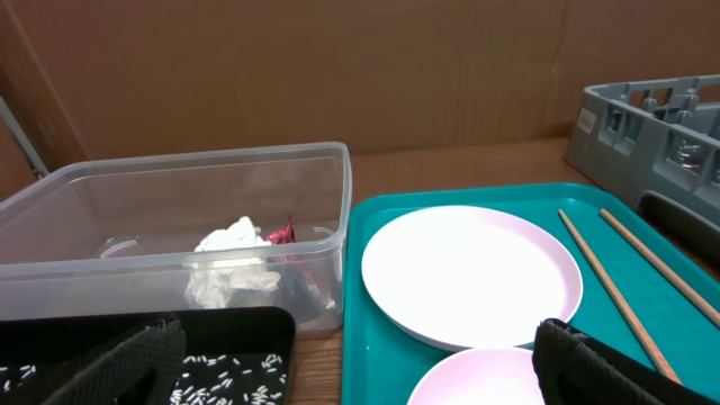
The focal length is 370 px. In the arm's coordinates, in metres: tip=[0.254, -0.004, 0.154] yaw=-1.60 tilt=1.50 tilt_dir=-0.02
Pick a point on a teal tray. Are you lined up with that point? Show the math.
Teal tray: pixel (388, 359)
Going straight down, the gripper lands: below the image
Error right in the image ≈ 0.012 m
Error up in the image ≈ 0.112 m
Image right, in the arm's axes = (cos(yaw), sin(yaw)) = (cos(-1.60), sin(-1.60)) = (-0.029, -1.000)
Image up, in the arm's axes = (-sin(yaw), cos(yaw)) = (1.000, -0.029)
Move = error right · image right + error up · image up = 0.012 · (-0.029, -1.000) + 0.112 · (1.000, -0.029) = (0.112, -0.015) m
New position = tip + move = (0.254, -0.004) + (0.112, -0.015) = (0.366, -0.019) m
Length of the move = √(0.112² + (-0.015)²) = 0.113 m
Lined up (within 0.02 m)? 0.113 ≥ 0.02, so no
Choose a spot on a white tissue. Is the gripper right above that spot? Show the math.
White tissue: pixel (221, 276)
Going straight down, the gripper lands: below the image
Error right in the image ≈ -0.102 m
Error up in the image ≈ 0.127 m
Image right, in the arm's axes = (cos(yaw), sin(yaw)) = (cos(-1.60), sin(-1.60)) = (-0.029, -1.000)
Image up, in the arm's axes = (-sin(yaw), cos(yaw)) = (1.000, -0.029)
Move = error right · image right + error up · image up = -0.102 · (-0.029, -1.000) + 0.127 · (1.000, -0.029) = (0.130, 0.098) m
New position = tip + move = (0.254, -0.004) + (0.130, 0.098) = (0.384, 0.094) m
Length of the move = √(0.130² + 0.098²) = 0.163 m
Lined up (within 0.02 m)? 0.163 ≥ 0.02, so no
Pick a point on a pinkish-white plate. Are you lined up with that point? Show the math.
Pinkish-white plate: pixel (470, 275)
Going straight down, the gripper lands: below the image
Error right in the image ≈ 0.092 m
Error up in the image ≈ 0.195 m
Image right, in the arm's axes = (cos(yaw), sin(yaw)) = (cos(-1.60), sin(-1.60)) = (-0.029, -1.000)
Image up, in the arm's axes = (-sin(yaw), cos(yaw)) = (1.000, -0.029)
Move = error right · image right + error up · image up = 0.092 · (-0.029, -1.000) + 0.195 · (1.000, -0.029) = (0.192, -0.098) m
New position = tip + move = (0.254, -0.004) + (0.192, -0.098) = (0.446, -0.102) m
Length of the move = √(0.192² + (-0.098)²) = 0.216 m
Lined up (within 0.02 m)? 0.216 ≥ 0.02, so no
